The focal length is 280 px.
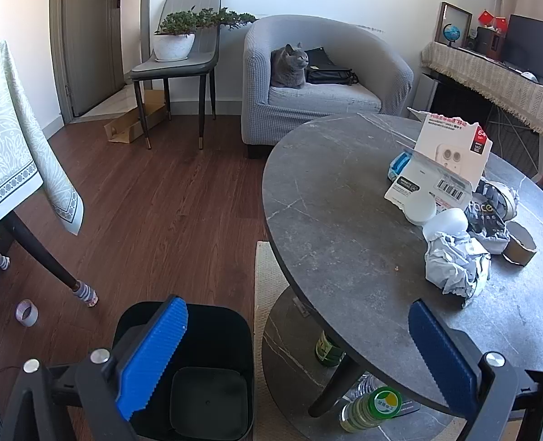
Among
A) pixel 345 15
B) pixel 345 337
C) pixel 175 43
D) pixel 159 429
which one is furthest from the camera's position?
pixel 345 15

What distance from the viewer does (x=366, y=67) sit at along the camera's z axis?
3.709 ft

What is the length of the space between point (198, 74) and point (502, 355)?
4.359 feet

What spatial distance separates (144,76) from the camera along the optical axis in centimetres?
108.2

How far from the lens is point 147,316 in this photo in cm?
42.2

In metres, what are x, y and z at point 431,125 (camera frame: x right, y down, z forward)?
(0.155, -0.094, 0.229)

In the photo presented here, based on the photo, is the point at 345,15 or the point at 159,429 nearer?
the point at 159,429

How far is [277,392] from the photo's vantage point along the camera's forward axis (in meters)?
0.450

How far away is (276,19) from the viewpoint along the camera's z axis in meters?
1.152

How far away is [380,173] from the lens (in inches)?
11.29

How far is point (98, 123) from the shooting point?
165.2 centimetres

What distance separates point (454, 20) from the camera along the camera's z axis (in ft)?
3.669

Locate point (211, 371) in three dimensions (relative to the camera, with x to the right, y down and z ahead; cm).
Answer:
(-14.9, 35.6, 58.0)

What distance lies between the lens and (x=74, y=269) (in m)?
0.765

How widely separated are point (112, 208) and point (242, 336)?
2.773ft

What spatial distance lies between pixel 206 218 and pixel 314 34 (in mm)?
1128

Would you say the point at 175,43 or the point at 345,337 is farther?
the point at 175,43

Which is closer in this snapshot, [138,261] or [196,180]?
[138,261]

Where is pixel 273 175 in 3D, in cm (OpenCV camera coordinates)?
(0.2, -4.4, 26.8)

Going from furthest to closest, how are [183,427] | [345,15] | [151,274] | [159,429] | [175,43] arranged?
[345,15] → [175,43] → [151,274] → [183,427] → [159,429]

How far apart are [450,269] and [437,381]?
0.102m

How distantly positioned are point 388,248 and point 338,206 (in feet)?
0.192

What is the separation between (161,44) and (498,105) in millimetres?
1582
